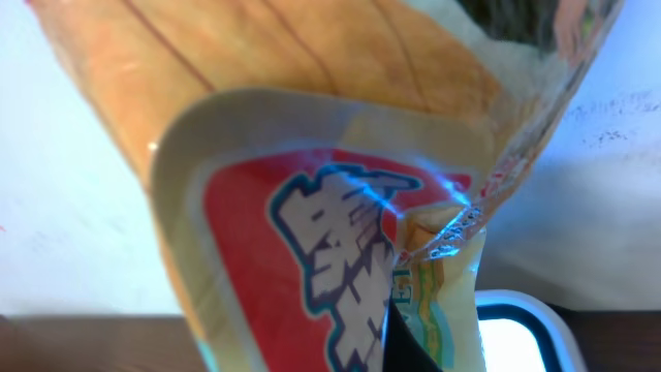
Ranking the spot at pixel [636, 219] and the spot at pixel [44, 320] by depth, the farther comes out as the spot at pixel [44, 320].
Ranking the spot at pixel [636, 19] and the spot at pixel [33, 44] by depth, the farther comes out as the spot at pixel [33, 44].
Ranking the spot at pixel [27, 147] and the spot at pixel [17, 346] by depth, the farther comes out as the spot at pixel [17, 346].
